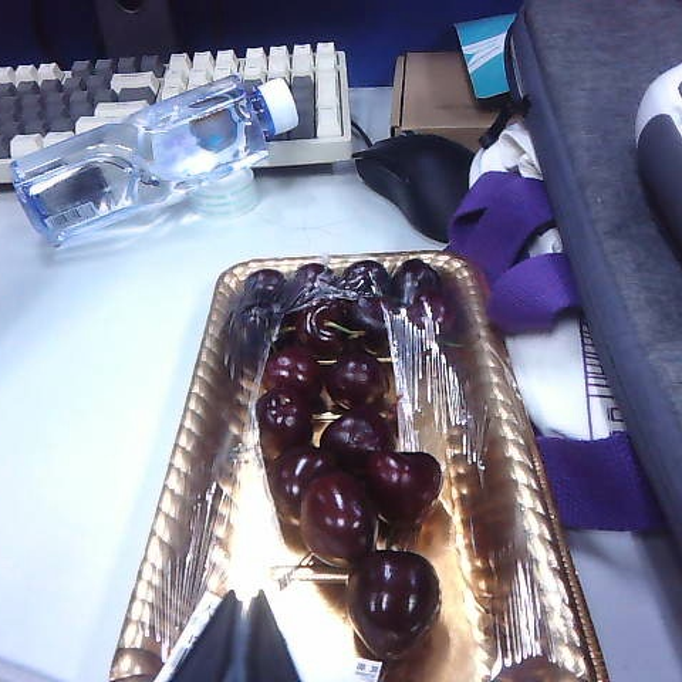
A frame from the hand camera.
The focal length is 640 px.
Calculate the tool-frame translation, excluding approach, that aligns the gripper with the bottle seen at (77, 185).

5.5 in left, then 1.9 in down.

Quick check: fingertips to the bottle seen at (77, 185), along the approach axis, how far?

Approximately 13.0 in.

